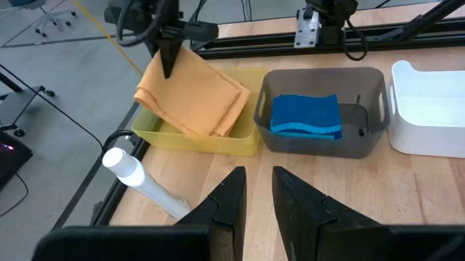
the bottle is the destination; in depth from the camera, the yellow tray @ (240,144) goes closer
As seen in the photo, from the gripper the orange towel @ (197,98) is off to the left.
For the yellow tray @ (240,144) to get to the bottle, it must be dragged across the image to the left.
